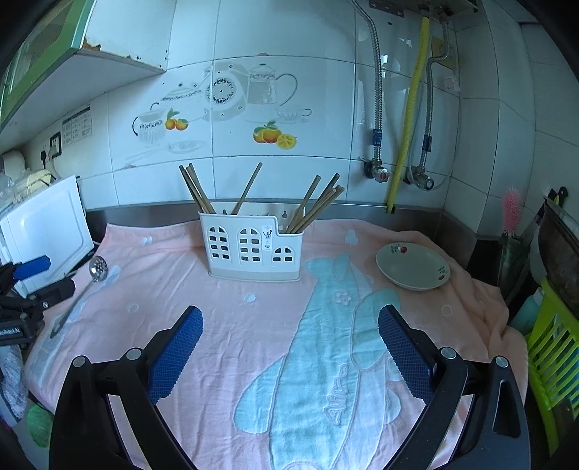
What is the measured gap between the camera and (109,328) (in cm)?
28.7

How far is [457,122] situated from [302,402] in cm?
74.3

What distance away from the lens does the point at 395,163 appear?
49.7 cm

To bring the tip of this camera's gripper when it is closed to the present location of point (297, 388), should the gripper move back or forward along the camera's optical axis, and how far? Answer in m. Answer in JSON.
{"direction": "forward", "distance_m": 0.120}

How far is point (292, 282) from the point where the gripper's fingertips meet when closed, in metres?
0.318

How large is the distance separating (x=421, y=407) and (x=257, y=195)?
0.546m

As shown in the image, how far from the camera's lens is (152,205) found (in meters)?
0.511

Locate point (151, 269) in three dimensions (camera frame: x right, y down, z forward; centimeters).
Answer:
(-32.3, 5.5, 45.0)

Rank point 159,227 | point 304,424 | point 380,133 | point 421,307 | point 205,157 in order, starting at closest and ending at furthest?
1. point 304,424
2. point 421,307
3. point 380,133
4. point 205,157
5. point 159,227

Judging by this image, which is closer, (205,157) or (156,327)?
(156,327)

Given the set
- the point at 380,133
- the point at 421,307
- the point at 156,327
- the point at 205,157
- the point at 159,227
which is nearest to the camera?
the point at 156,327

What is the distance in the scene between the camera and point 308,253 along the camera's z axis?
1.765ft

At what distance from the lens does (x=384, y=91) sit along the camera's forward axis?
1.324 feet

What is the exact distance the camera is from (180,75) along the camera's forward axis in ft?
1.202

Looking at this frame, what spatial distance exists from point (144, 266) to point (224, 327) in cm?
28.3

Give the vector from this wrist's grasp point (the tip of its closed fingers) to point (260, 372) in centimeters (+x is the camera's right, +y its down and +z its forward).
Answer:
(-4.1, 13.8, 14.0)

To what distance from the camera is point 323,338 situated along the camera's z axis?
32.5cm

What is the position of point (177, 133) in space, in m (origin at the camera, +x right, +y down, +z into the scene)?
(-0.272, -0.274, 0.443)

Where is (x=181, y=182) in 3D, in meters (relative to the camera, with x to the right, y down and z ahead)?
(-0.275, -0.163, 0.508)

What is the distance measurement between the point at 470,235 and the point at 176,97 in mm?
797

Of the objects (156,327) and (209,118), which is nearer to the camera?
(156,327)

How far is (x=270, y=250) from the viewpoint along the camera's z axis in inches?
16.17

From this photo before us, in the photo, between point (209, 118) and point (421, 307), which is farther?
point (209, 118)

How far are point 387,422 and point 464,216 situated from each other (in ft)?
1.776

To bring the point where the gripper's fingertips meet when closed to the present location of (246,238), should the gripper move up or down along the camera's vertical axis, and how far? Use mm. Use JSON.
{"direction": "up", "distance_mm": 51}

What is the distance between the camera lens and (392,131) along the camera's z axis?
0.456m

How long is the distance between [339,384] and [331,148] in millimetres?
477
